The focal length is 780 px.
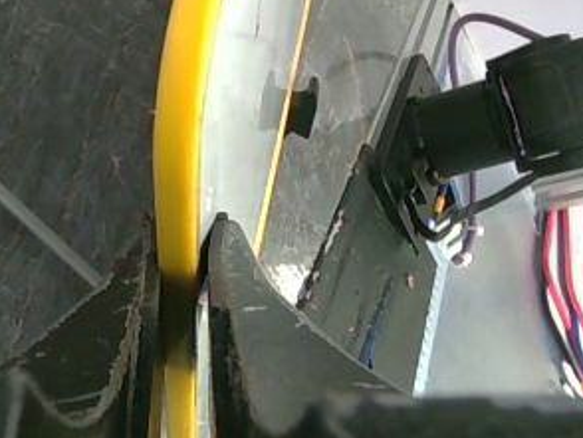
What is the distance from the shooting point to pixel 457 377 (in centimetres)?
57.3

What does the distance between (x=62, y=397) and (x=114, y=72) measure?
0.25 metres

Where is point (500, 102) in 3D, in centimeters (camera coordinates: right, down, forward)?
(13.9, -8.0, 53.7)

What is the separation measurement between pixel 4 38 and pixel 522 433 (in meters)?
0.25

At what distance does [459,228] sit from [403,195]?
0.11 metres

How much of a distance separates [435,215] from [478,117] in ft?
0.25

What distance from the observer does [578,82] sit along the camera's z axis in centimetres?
50.6

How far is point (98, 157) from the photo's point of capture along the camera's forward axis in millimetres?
285

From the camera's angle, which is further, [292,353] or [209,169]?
[209,169]

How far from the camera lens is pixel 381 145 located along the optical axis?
53.6cm

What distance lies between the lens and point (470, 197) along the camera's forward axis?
672 mm

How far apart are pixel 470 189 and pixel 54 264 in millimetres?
483

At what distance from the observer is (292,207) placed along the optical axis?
0.41 metres

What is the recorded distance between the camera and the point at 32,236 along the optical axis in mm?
248

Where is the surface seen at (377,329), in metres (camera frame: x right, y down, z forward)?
(0.048, 0.063, 0.468)

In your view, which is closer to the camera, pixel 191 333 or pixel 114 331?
pixel 114 331

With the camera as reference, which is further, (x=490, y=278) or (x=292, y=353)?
(x=490, y=278)

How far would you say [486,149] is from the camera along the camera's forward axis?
0.55m

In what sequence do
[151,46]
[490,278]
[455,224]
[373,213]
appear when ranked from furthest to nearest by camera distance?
[490,278], [455,224], [373,213], [151,46]

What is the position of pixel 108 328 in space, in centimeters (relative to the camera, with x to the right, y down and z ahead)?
(-2.2, 1.3, 9.3)

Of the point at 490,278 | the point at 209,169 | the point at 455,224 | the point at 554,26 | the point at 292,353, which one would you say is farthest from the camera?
the point at 554,26

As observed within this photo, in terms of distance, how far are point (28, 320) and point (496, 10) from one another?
71.0 cm

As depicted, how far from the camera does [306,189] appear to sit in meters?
0.43
